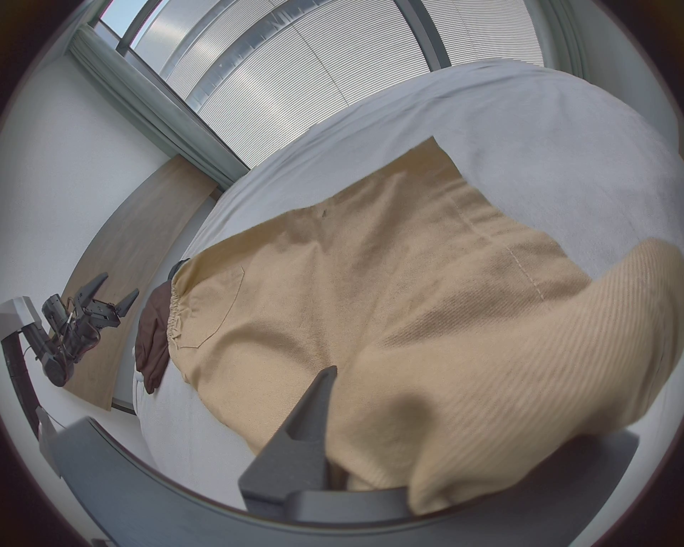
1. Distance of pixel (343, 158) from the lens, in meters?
0.306 m.
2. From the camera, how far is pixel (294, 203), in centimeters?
30.7 cm.
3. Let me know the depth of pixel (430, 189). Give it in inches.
5.7 in.
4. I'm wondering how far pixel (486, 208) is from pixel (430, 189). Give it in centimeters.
5.1 cm.
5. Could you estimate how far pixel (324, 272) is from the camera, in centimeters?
16.8 cm.
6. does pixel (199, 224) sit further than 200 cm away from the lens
No.
